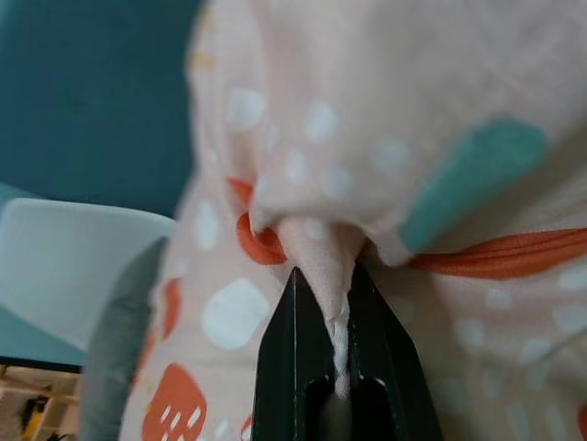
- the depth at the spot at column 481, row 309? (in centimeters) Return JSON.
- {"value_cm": 9.7}
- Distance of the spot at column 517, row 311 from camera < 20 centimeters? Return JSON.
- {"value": true}
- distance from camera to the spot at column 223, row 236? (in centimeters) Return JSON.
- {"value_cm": 11.9}
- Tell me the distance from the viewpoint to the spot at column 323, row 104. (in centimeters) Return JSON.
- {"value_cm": 6.6}
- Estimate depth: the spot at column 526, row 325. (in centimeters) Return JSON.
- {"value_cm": 9.8}
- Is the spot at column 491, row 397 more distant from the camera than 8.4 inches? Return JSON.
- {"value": false}
